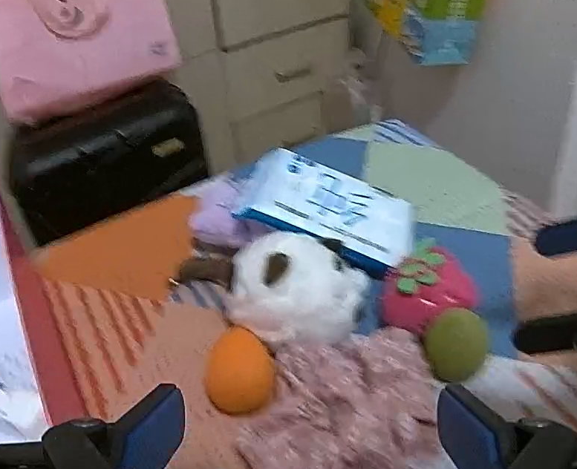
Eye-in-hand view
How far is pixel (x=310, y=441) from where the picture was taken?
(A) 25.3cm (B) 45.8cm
(A)
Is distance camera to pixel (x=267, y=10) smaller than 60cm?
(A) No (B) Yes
(A)
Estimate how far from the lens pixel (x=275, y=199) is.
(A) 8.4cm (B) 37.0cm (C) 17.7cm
(B)
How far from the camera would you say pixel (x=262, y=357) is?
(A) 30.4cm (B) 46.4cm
(A)
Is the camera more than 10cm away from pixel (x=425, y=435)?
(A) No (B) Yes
(B)
